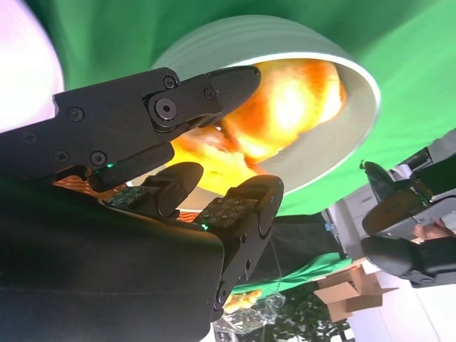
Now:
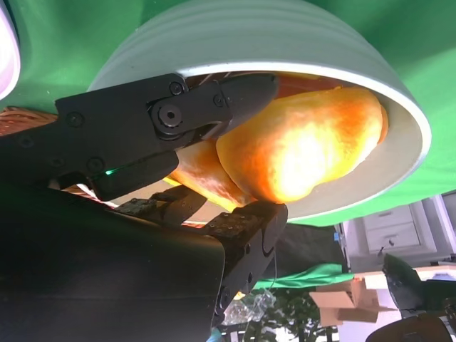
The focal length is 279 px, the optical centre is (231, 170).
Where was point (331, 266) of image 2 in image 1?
[329, 255]
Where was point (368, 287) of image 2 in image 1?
[367, 272]
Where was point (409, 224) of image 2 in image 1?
hidden
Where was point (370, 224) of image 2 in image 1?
[355, 210]
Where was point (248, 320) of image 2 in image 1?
[263, 324]
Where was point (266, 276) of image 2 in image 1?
[271, 277]
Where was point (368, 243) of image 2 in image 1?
[357, 230]
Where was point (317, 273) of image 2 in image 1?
[318, 265]
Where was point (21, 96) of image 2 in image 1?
hidden
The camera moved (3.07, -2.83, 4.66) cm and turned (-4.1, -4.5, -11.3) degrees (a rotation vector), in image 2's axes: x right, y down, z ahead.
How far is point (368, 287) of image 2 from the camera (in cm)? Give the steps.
Match in image 1: (367, 272)
Lens distortion: small
Corrected for the turn = (367, 272) rotated by (4.1, 4.5, 11.3) degrees = (370, 280)
Disparity in y = 280 - 287 = -7 px, too small to triangulate
Depth by eye ~ 208.4 cm
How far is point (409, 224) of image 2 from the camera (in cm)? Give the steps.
Match in image 1: hidden, so can't triangulate
Depth by eye ~ 187.7 cm
